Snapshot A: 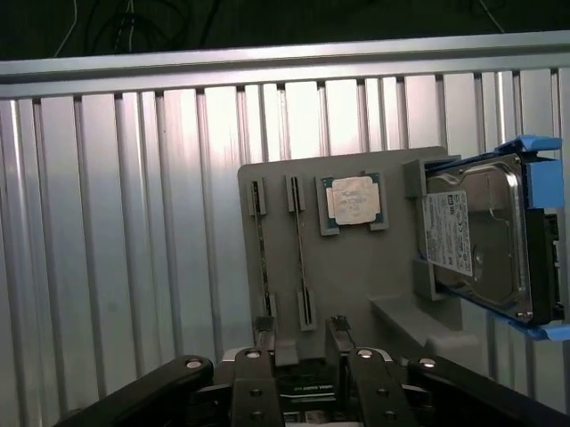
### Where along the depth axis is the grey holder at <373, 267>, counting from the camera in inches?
13

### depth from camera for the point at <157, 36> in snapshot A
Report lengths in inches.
45

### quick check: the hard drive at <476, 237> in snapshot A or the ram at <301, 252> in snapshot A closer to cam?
hard drive

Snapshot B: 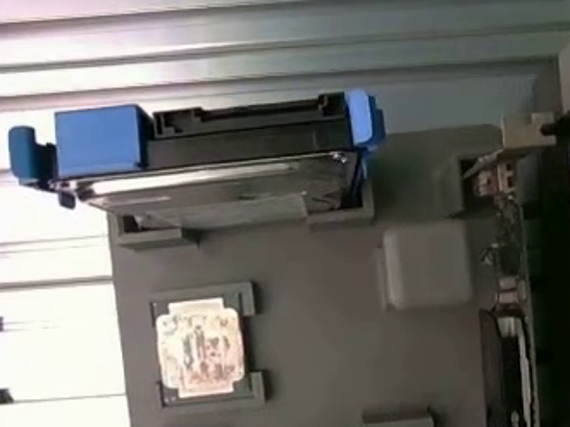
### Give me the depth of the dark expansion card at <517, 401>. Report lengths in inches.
11

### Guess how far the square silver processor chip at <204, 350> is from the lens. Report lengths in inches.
14

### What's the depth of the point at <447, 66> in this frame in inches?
15

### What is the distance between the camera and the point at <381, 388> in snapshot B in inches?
14

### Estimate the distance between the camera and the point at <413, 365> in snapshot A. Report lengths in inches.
4

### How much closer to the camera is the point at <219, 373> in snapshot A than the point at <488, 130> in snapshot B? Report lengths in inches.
10

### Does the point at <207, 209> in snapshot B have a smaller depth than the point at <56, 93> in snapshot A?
Yep.

